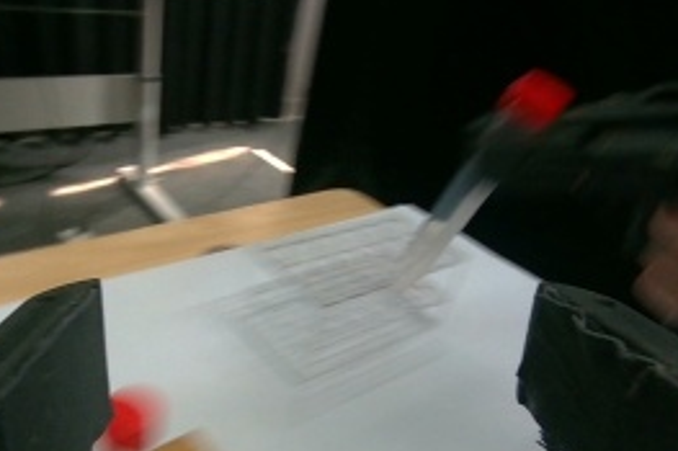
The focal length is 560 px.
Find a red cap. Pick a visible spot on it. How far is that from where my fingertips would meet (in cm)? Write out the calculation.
Where the fingertips would meet: at (310, 332), depth ~ 11.4 cm
Red cap: at (537, 94), depth ~ 23.2 cm
Forward = object depth - fingertip depth = 23.2 - 11.4 = 11.8 cm
Right of the fingertips ~ 10.5 cm
Down from the fingertips ~ -9.1 cm
Total distance = sqrt(forward**2 + right**2 + down**2) = sqrt(11.8**2 + 10.5**2 + (-9.1)**2) = 18.2 cm
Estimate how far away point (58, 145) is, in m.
2.163
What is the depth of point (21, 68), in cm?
191.7
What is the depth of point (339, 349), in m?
0.429
